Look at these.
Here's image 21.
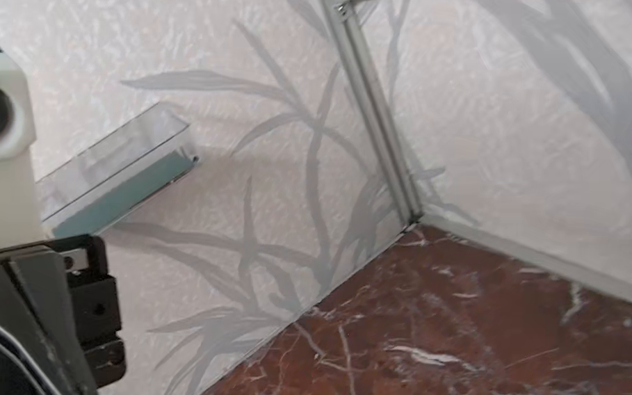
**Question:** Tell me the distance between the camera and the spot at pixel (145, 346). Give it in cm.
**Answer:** Around 74.9 cm.

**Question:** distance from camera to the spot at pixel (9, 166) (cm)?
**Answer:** I'd estimate 16.7 cm.

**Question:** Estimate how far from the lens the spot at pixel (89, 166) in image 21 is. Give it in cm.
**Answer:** That's 63.0 cm.

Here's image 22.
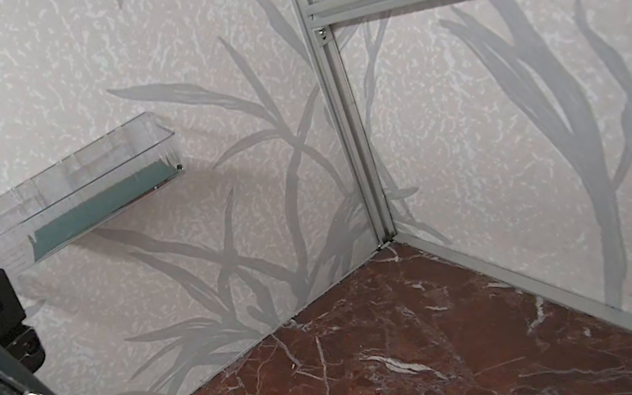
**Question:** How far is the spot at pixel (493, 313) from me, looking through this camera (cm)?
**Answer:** That's 67.5 cm.

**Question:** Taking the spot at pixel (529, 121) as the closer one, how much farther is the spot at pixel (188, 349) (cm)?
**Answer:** About 18.1 cm.

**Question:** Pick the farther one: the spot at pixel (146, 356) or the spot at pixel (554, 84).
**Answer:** The spot at pixel (146, 356) is farther.

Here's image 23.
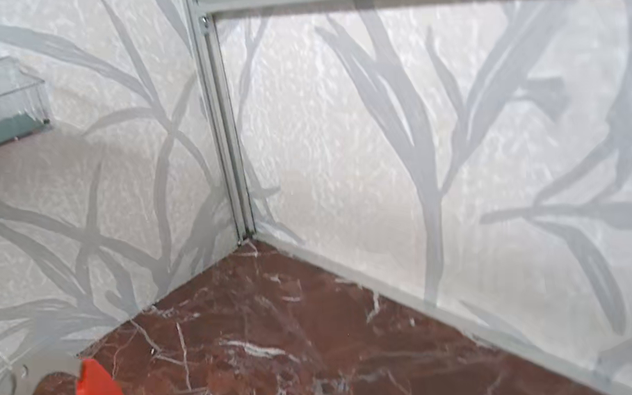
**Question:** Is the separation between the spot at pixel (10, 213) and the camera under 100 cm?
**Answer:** Yes

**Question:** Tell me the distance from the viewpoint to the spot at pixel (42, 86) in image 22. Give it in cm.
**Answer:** I'd say 61.5 cm.

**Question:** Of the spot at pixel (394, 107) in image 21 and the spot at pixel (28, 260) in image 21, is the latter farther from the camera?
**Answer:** No

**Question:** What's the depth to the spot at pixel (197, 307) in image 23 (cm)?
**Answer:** The camera is 72.1 cm from the spot at pixel (197, 307) in image 23.

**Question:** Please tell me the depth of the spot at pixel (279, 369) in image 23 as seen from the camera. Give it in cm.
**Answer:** It's roughly 59.4 cm from the lens.

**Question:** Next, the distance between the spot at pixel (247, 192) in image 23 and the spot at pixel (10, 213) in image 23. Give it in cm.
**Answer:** Around 42.7 cm, point to point.

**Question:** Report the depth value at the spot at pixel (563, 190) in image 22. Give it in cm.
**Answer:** Estimated at 63.0 cm.

